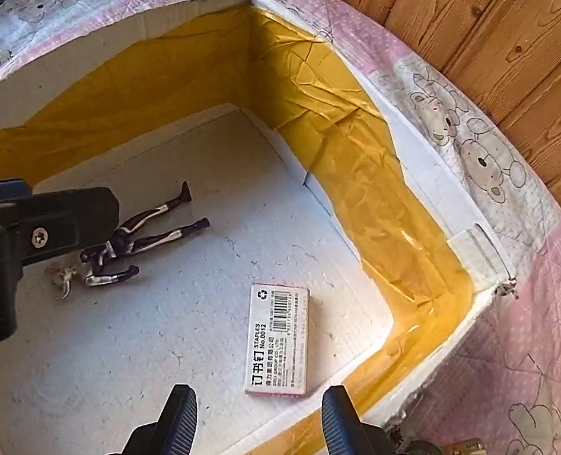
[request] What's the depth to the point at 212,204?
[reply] 10.3 in
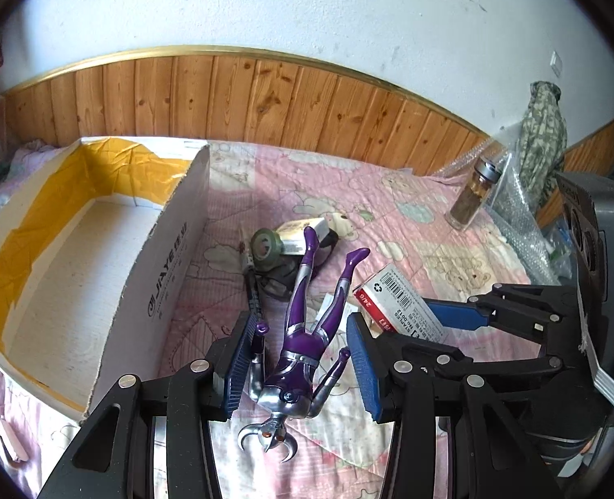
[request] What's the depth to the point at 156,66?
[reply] 12.9 in
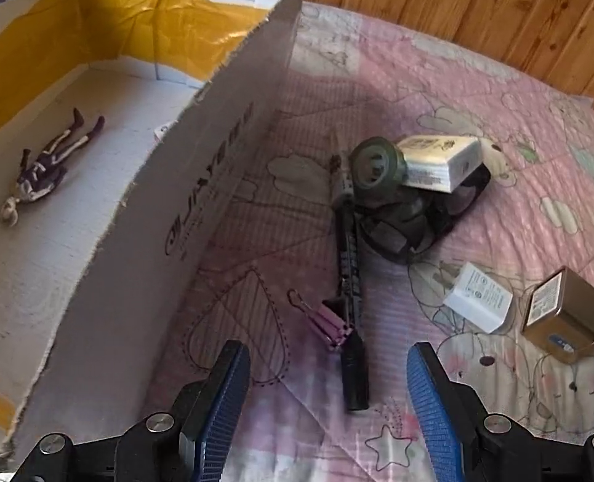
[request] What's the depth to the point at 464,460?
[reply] 2.6 in
